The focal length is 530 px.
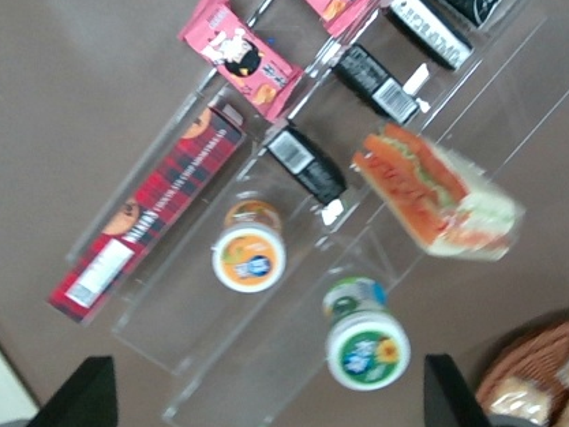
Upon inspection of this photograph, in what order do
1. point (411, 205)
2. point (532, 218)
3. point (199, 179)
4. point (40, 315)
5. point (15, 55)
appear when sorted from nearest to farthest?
point (411, 205) → point (199, 179) → point (15, 55) → point (532, 218) → point (40, 315)

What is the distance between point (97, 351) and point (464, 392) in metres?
0.593

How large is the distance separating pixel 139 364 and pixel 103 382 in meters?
0.541

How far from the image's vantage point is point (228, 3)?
0.469 meters

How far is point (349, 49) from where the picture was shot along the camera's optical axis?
1.288 ft

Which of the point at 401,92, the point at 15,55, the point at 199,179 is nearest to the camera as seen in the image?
the point at 401,92

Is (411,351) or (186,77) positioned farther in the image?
(411,351)

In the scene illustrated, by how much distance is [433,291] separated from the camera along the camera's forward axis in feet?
1.997

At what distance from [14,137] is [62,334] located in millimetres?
234

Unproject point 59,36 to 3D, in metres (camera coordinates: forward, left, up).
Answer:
(0.530, 0.228, 0.180)

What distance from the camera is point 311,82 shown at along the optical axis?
19.85 inches

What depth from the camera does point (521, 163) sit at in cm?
56.0

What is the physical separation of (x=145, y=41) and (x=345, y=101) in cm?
21.4

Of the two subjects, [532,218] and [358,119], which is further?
[532,218]

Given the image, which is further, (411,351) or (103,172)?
(411,351)

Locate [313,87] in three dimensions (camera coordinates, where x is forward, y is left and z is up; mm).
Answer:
(458, -26, 111)

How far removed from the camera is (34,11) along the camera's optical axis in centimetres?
52.3

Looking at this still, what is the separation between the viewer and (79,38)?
1.739 ft

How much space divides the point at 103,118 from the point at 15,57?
0.104m

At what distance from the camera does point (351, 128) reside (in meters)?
0.548

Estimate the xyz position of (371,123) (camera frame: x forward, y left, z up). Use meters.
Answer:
(0.544, -0.092, 0.095)

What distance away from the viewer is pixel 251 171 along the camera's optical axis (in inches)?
21.61

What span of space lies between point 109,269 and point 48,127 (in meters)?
0.182
